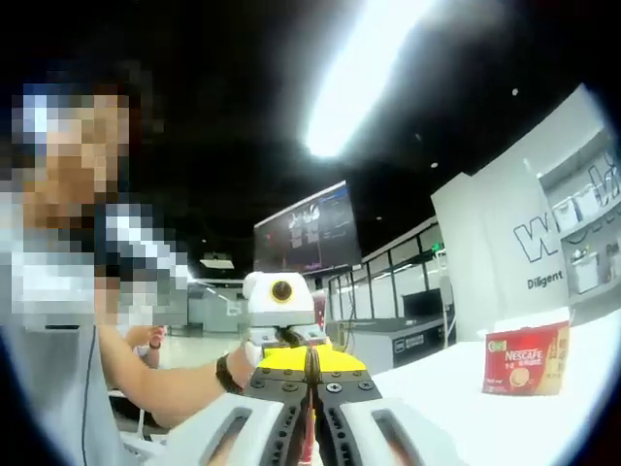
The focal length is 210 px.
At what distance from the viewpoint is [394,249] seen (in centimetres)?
458.8

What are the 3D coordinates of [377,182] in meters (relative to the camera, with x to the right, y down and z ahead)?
(0.882, -0.929, 2.539)

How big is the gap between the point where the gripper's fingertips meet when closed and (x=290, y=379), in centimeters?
5.5

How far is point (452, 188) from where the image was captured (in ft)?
7.581

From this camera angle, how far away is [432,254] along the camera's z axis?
11.353 ft

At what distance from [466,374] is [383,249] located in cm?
452.3

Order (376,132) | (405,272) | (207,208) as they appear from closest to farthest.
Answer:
(376,132) → (207,208) → (405,272)

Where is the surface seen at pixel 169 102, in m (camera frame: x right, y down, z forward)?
(-1.321, -1.385, 1.167)

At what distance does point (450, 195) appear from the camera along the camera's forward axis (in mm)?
2353

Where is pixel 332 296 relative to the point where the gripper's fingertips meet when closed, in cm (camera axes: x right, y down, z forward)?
(57.1, 122.7, 561.4)

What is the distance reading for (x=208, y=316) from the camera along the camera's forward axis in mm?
4727

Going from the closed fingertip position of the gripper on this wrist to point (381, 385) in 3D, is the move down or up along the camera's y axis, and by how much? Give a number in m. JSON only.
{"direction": "down", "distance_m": 0.405}

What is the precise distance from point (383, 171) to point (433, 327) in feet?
6.928

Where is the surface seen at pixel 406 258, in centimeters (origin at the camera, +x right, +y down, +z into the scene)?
(206.3, 15.8, 417.8)

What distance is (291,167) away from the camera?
7.381ft

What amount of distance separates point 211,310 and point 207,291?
503 millimetres

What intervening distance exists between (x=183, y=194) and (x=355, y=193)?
247.8 cm

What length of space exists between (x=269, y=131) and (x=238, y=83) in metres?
0.621

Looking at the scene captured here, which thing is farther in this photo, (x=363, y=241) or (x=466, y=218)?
(x=363, y=241)

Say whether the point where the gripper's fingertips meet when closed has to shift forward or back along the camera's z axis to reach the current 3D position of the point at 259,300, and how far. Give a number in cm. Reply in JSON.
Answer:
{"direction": "forward", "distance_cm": 9.4}

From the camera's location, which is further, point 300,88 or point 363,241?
point 363,241

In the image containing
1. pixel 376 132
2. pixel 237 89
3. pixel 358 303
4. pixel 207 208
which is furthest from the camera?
pixel 358 303

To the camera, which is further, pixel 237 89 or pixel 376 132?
pixel 376 132

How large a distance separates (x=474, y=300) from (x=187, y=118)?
3795mm

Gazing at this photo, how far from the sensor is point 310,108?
1526 millimetres

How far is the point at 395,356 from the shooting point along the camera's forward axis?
1951mm

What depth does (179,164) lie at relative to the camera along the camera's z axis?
1.951 meters
